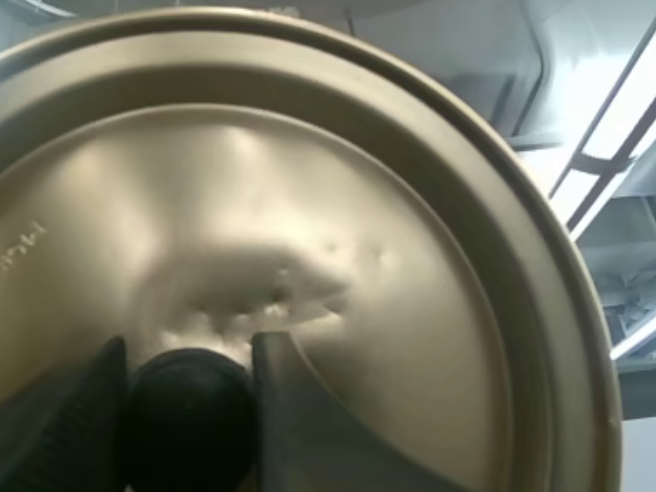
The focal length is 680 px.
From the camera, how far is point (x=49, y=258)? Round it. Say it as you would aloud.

Fourteen centimetres

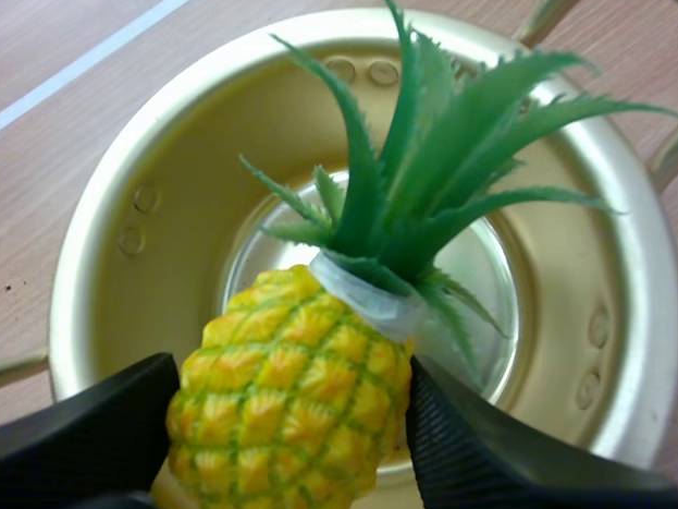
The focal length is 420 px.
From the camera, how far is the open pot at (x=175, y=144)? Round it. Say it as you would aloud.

Fourteen centimetres

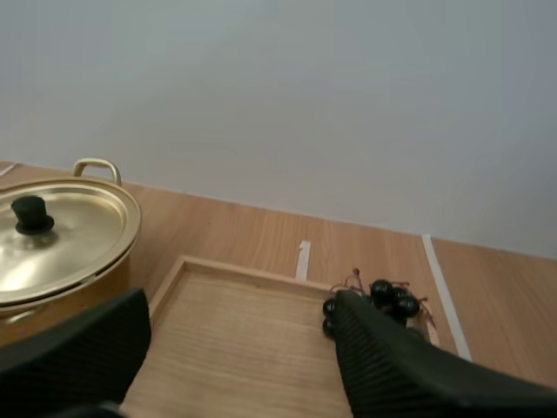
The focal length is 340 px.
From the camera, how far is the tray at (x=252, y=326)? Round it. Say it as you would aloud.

Thirty-one centimetres

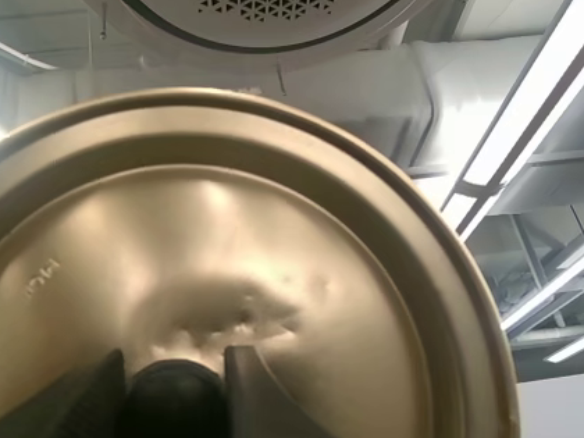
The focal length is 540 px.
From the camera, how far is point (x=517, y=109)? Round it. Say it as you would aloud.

One hundred seventy-eight centimetres

